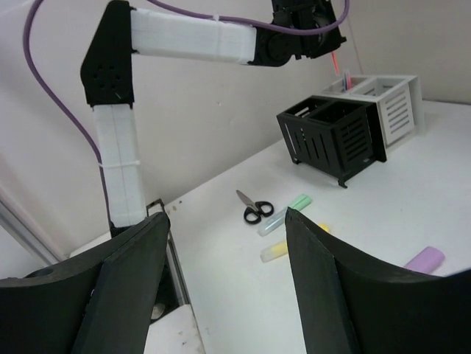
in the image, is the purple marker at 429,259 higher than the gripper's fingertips No.
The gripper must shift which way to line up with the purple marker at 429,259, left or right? Right.
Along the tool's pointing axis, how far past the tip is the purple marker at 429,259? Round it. 3 inches from the fingertips.
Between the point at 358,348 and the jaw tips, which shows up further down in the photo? The point at 358,348 is further down in the photo.
